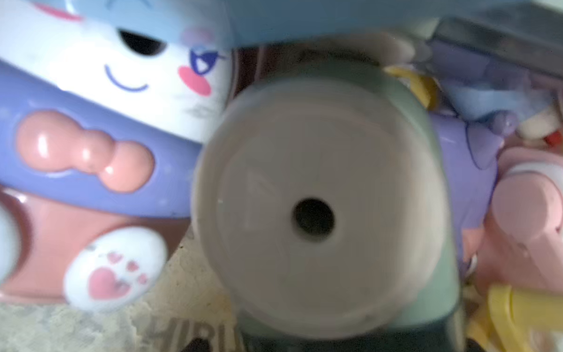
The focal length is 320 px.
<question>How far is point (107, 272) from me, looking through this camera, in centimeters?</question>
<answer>Looks like 7.4 centimeters.</answer>
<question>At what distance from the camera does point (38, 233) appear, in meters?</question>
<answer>0.070 meters or so.</answer>
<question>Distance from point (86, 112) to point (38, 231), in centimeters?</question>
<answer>Roughly 2.4 centimeters.</answer>
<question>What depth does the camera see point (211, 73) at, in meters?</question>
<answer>Maybe 0.071 meters.</answer>
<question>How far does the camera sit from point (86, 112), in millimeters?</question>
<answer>Looks like 66 millimeters.</answer>
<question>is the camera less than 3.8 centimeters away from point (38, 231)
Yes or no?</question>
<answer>No</answer>
